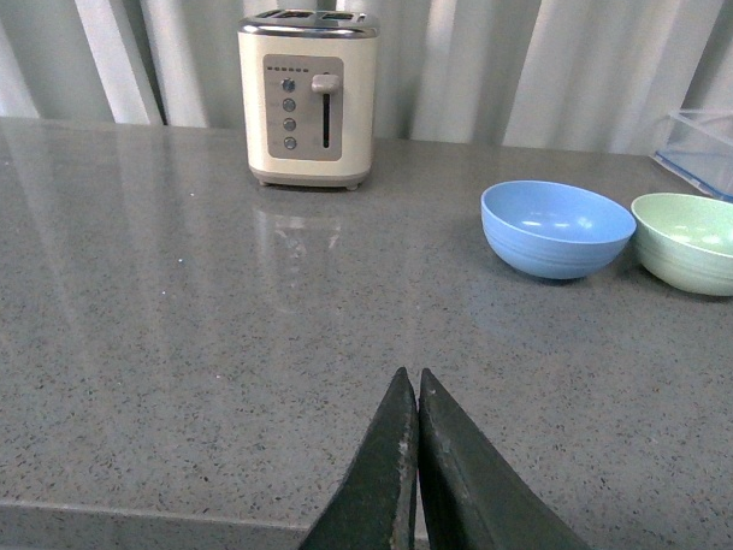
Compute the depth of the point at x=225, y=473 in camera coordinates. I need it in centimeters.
Approximately 24.7 centimeters.
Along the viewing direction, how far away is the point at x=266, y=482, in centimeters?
24.4 centimeters or so.
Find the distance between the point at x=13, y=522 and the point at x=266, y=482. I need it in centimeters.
That's roughly 12.5 centimeters.
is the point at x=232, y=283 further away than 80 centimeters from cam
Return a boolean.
false
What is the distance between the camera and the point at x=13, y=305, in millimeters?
Looks like 368 millimeters.
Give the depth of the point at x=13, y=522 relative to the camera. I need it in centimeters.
It's about 23.2 centimeters away.
